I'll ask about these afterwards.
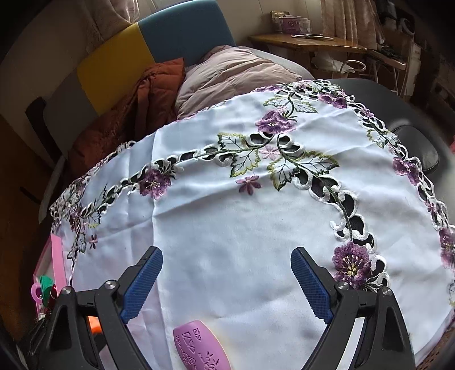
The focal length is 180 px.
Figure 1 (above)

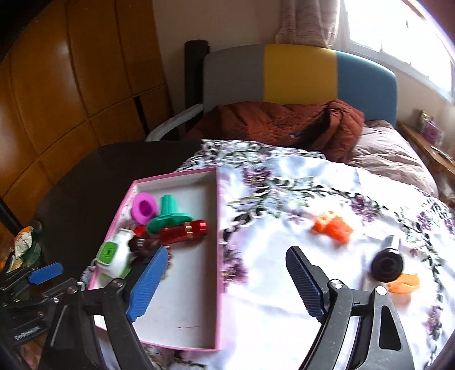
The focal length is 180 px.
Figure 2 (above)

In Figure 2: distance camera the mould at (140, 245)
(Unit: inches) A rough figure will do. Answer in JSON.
{"result_in": 7}
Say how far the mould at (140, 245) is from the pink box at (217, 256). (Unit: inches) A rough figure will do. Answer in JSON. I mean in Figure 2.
{"result_in": 4}
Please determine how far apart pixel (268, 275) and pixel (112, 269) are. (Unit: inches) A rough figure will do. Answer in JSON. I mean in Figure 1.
{"result_in": 8}
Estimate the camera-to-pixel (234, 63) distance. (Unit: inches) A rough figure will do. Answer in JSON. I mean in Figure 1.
{"result_in": 15}
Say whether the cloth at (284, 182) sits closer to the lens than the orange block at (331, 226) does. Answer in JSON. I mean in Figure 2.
{"result": false}
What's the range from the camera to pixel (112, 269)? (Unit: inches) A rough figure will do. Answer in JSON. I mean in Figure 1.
{"result_in": 8}
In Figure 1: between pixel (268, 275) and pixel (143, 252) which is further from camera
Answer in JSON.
{"result": "pixel (143, 252)"}
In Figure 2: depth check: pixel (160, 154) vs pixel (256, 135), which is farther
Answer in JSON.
{"result": "pixel (256, 135)"}
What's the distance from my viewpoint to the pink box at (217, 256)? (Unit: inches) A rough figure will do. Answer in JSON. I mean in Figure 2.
{"result_in": 8}
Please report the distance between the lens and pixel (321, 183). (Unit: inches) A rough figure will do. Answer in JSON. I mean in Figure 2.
{"result_in": 12}
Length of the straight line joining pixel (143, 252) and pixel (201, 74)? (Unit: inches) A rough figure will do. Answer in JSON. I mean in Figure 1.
{"result_in": 20}
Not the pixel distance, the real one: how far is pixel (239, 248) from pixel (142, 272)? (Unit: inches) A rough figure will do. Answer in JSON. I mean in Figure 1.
{"result_in": 4}
